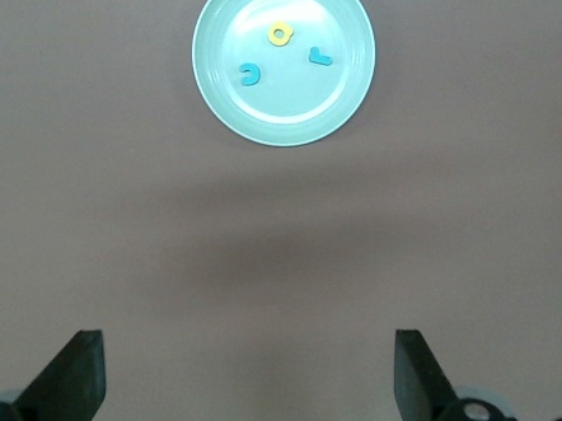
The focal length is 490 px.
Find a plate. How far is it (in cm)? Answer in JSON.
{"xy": [282, 34], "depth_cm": 54.5}
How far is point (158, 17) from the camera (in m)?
0.547
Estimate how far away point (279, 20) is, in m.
0.542
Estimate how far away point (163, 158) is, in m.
0.577
